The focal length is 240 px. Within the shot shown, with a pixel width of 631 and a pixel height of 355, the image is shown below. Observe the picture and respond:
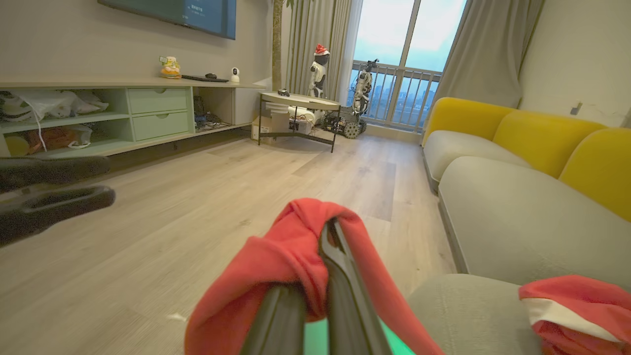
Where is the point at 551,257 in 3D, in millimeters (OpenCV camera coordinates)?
(569, 190, 580)

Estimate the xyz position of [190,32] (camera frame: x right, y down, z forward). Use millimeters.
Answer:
(-1033, -1216, 2024)

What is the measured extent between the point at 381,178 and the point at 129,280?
66.54 inches

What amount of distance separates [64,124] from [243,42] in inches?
78.72

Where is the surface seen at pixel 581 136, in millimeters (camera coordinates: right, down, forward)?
(1512, -242, 1353)

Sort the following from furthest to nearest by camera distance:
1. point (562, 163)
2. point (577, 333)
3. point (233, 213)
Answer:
point (562, 163) > point (233, 213) > point (577, 333)

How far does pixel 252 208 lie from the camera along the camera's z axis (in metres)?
1.285

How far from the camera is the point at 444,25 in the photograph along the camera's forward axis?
10.841 ft

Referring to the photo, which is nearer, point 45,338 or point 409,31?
point 45,338

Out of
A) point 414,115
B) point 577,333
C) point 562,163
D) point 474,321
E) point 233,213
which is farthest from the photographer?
point 414,115

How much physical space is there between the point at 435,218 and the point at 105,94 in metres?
1.999

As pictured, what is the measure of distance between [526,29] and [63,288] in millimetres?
4420

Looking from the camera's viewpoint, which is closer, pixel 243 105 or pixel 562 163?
pixel 562 163

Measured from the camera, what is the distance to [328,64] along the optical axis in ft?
11.726

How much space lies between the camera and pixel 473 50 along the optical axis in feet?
9.964

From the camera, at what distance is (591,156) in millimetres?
1221

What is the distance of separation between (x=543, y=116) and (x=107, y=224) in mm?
2741

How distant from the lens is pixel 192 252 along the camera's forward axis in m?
0.930

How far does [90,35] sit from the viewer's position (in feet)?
4.522

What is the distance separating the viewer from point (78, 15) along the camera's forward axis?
1303 mm

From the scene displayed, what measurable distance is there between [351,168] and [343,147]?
0.717 meters

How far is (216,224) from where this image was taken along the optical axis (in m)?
1.117

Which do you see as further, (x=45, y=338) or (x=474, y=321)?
(x=45, y=338)
